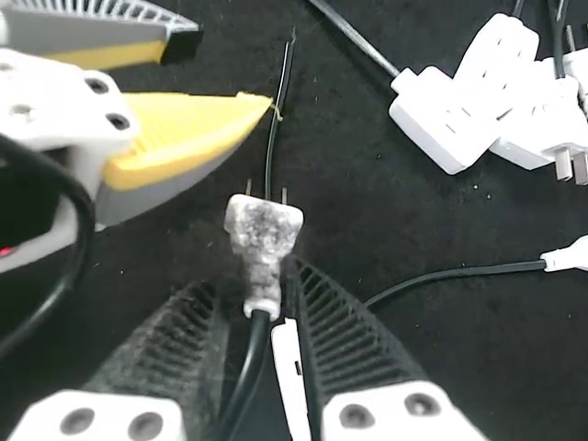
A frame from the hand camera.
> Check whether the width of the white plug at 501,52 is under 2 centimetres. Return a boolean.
False
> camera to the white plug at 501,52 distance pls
8.3 inches
